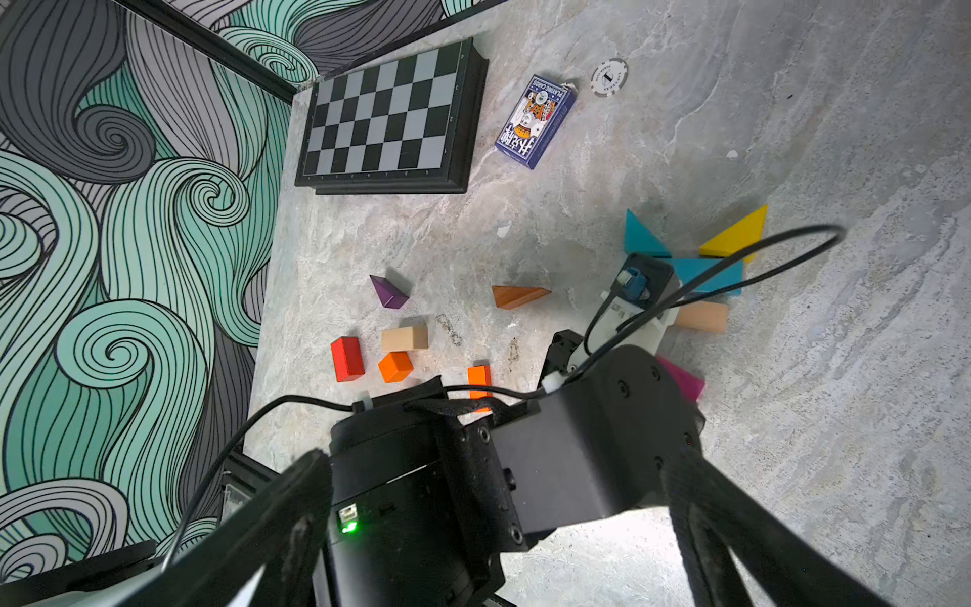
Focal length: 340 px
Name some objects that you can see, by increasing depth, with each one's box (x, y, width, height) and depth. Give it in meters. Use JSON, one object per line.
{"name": "yellow triangular block", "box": [699, 205, 69, 57], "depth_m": 0.291}
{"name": "wooden block", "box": [674, 301, 54, 32], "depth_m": 0.305}
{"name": "blue triangular block", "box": [667, 258, 76, 37], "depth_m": 0.314}
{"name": "blue triangular block", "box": [625, 209, 46, 49], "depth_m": 0.325}
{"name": "white poker chip", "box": [591, 58, 37, 39], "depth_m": 0.386}
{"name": "brown triangular block", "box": [492, 286, 59, 24], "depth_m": 0.390}
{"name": "blue playing card box", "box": [495, 75, 82, 94], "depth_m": 0.405}
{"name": "wooden block", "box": [382, 324, 46, 29], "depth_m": 0.450}
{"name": "orange block", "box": [378, 352, 35, 31], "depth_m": 0.451}
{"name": "purple pyramid block", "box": [370, 275, 39, 34], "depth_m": 0.475}
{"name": "black and white chessboard", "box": [296, 38, 192, 155], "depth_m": 0.482}
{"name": "wooden block", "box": [331, 336, 34, 46], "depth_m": 0.498}

